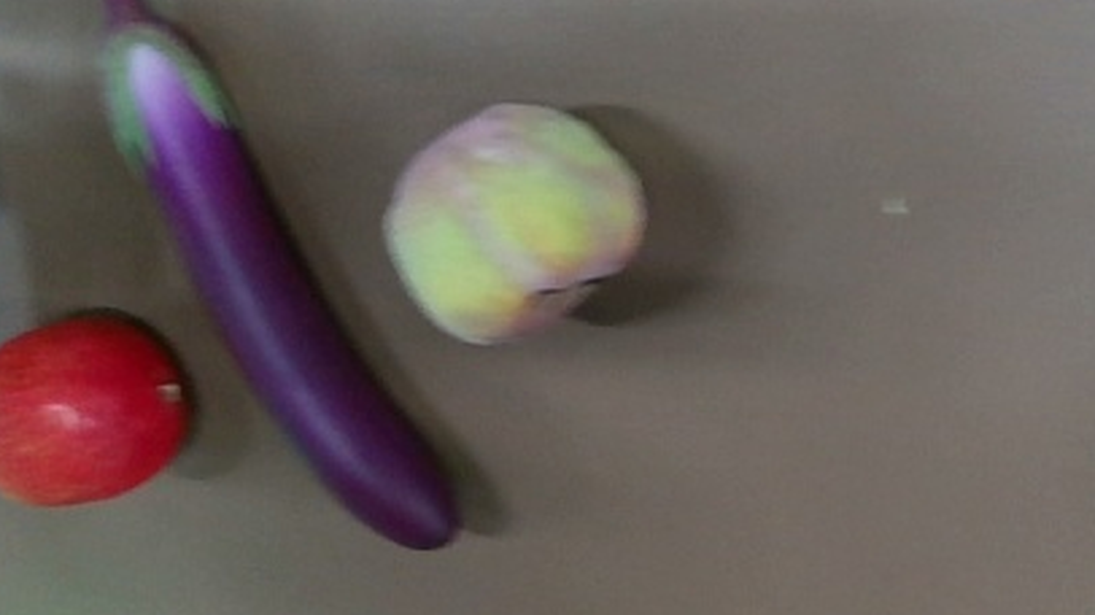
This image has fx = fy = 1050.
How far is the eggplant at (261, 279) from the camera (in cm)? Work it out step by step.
Actual size ≈ 22.4 cm
Edge pixels: (109, 21), (420, 548)
Size in pixels = √((420 - 109)² + (548 - 21)²) = 612 px
Distance from the camera = focal length · actual size / size in pixels = 1050 · 22.4 / 612 = 38.4 cm
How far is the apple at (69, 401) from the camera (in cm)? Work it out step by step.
Actual size ≈ 7.2 cm
Edge pixels: (40, 327), (108, 497)
Size in pixels = √((108 - 40)² + (497 - 327)²) = 183 px
Distance from the camera = focal length · actual size / size in pixels = 1050 · 7.2 / 183 = 41.3 cm
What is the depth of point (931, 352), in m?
0.348
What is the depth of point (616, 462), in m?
0.399
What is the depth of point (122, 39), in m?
0.358
